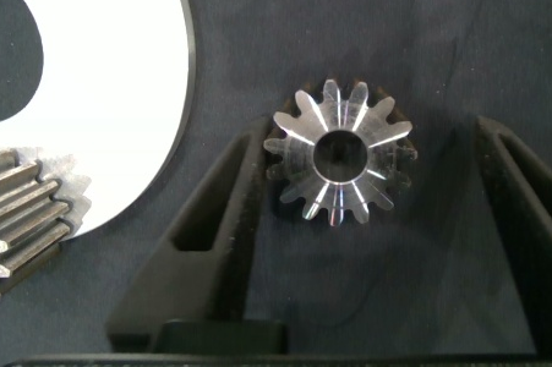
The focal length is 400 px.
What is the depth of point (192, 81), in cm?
12.5
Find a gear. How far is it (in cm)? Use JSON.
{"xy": [342, 152], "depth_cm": 10.8}
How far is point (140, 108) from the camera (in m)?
0.123
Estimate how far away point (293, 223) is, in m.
0.141
